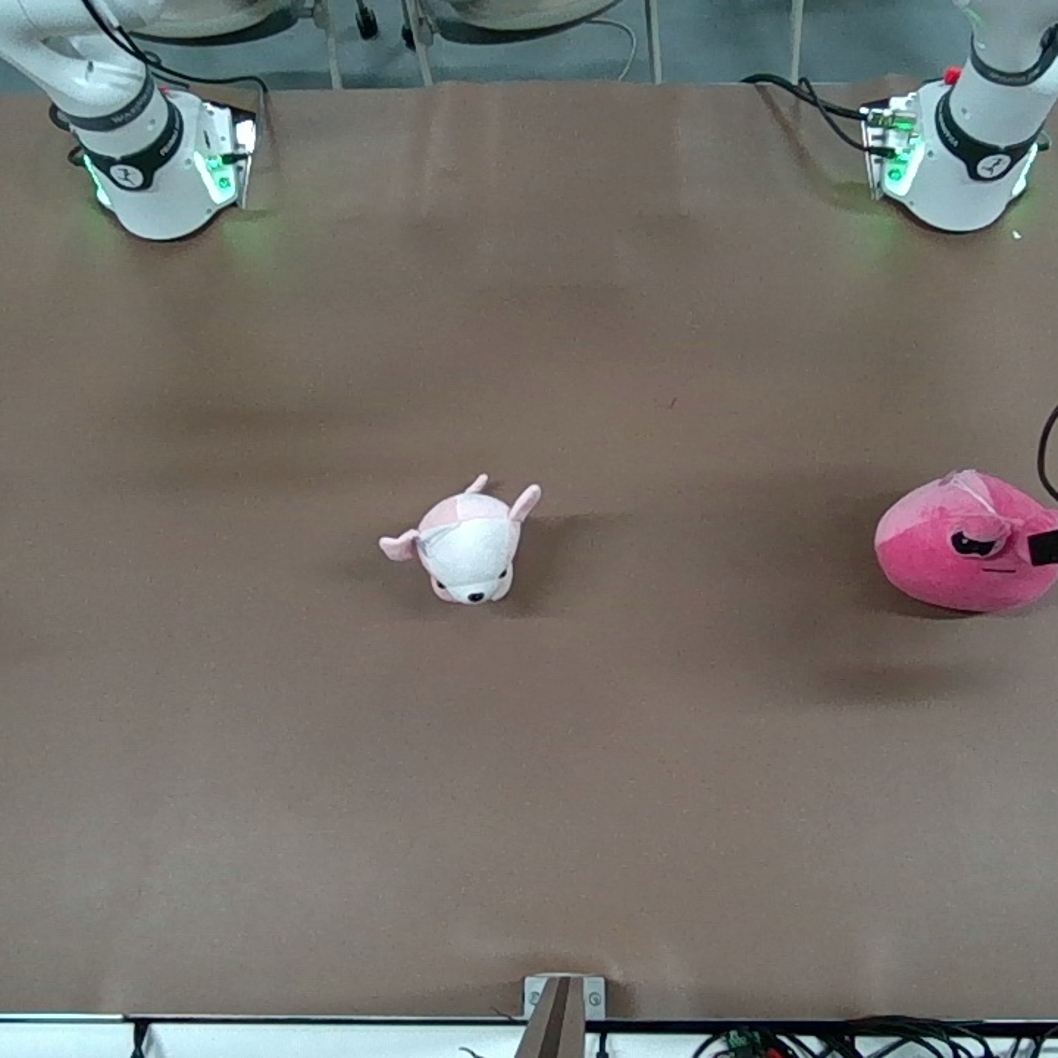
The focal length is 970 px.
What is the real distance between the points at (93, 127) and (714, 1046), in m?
1.207
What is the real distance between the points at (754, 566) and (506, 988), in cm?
52.2
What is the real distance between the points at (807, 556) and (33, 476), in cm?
92.9
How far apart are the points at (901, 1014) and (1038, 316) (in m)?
0.842
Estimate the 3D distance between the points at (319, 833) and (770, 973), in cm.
48.2
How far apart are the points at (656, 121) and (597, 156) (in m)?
0.100
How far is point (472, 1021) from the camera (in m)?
0.964
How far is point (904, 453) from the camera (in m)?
1.163
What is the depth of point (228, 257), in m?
1.282
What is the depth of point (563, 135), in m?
1.327
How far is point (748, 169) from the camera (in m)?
1.320
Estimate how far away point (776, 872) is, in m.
1.000
